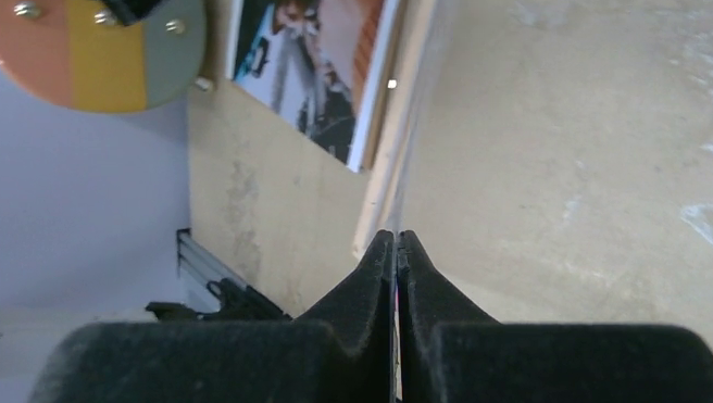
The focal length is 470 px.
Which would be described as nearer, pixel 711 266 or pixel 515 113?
pixel 711 266

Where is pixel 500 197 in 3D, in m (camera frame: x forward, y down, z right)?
(0.339, -0.003, 0.106)

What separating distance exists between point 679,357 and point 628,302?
289mm

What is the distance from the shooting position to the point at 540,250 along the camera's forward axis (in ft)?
1.045

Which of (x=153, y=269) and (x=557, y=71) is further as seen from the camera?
(x=153, y=269)

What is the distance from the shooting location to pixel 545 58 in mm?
296

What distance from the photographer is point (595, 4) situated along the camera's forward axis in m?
0.266

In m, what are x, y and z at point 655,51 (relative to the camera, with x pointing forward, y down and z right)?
(0.244, -0.083, 0.166)

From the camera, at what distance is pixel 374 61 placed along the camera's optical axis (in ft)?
1.375

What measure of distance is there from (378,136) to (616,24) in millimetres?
220

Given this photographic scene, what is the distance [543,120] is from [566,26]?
0.197ft

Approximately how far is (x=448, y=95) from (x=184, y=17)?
1.408 ft

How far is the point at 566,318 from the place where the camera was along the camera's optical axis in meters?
0.310

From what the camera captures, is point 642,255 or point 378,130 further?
point 378,130

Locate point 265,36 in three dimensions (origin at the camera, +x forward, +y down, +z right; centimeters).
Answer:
(56.1, -19.4, -10.5)

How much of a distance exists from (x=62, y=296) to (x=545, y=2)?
0.827 metres

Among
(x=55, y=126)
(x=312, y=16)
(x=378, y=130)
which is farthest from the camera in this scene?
(x=55, y=126)

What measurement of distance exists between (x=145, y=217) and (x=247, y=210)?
0.921ft

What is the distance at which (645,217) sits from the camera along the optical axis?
261 millimetres

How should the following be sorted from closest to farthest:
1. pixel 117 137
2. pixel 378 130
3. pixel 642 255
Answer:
1. pixel 642 255
2. pixel 378 130
3. pixel 117 137

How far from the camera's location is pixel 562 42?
285mm

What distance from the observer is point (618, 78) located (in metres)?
0.261

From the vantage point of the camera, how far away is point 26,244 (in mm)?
750
